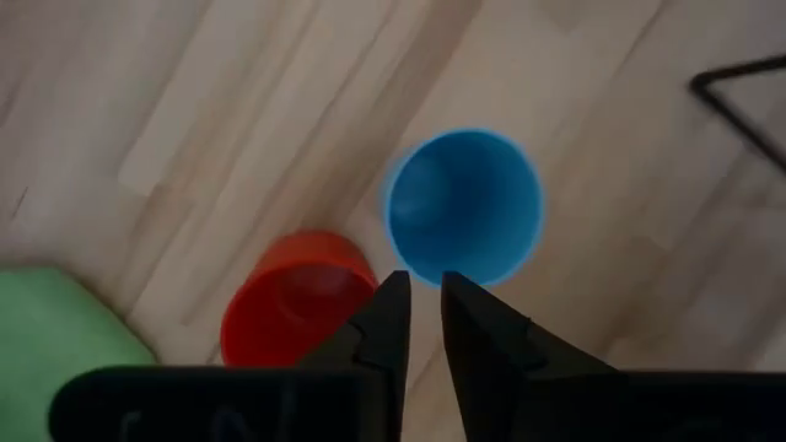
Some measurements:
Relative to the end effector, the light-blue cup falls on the right.
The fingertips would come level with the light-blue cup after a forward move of 166mm.
